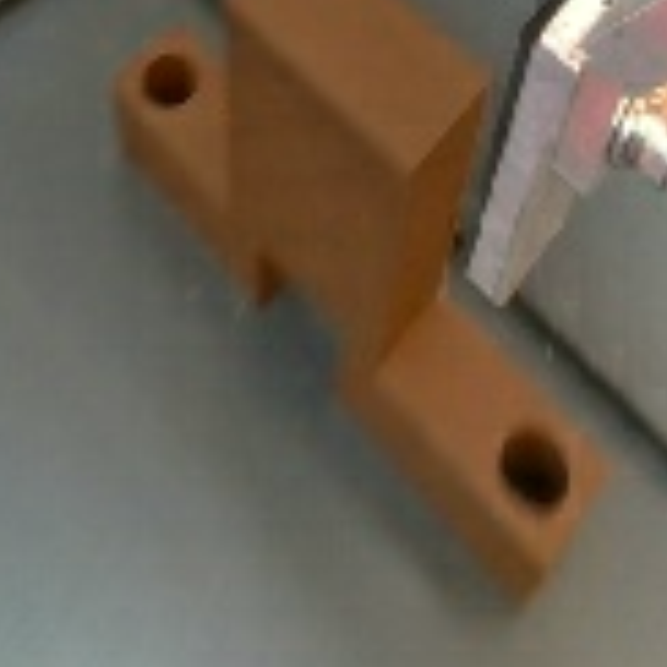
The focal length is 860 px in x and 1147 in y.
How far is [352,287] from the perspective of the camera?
231 mm

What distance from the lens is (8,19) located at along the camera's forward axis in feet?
1.079

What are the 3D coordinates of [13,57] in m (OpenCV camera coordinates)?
(-0.126, -0.081, 0.321)

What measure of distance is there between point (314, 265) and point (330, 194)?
0.029 meters

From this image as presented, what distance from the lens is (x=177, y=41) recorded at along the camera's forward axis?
0.290 meters

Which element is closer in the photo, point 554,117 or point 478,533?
point 554,117

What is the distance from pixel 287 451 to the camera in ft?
0.883

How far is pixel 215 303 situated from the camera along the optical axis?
0.287 metres

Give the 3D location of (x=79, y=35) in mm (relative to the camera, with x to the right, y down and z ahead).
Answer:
(-101, -89, 328)

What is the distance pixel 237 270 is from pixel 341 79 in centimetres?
9.7

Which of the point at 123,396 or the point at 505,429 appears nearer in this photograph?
the point at 505,429

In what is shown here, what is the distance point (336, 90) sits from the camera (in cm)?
19.4

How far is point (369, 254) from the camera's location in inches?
8.54

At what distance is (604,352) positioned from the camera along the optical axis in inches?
10.89

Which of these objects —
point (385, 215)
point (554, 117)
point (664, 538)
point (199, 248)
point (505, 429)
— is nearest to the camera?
point (554, 117)

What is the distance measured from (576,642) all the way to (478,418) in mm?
56

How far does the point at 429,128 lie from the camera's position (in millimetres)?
191

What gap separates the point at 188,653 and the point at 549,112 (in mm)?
170

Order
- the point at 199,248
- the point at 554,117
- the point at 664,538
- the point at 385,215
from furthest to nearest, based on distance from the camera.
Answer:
the point at 199,248, the point at 664,538, the point at 385,215, the point at 554,117

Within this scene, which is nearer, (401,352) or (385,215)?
(385,215)

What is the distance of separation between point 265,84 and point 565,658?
5.77 inches

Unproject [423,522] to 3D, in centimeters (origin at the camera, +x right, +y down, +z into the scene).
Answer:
(2.6, 4.2, 26.4)

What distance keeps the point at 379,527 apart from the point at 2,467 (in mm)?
115
